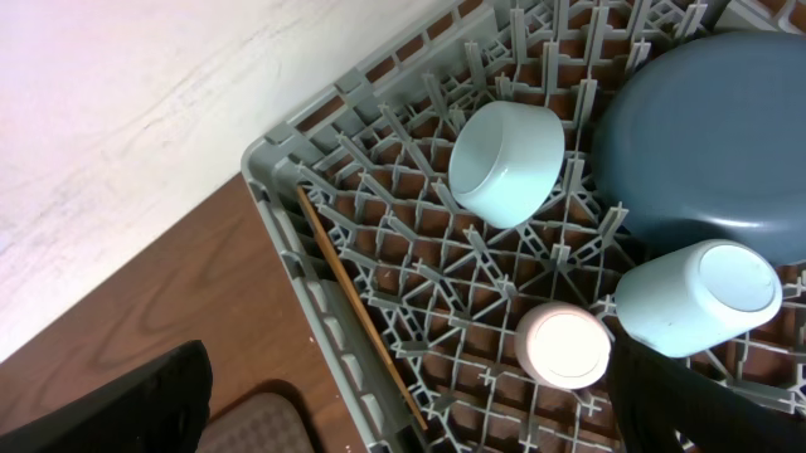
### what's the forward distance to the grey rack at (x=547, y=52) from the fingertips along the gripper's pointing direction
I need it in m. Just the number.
0.346

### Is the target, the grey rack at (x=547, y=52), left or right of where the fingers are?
right

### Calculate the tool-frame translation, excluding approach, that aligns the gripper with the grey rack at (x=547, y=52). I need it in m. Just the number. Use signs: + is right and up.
0.137, 0.060

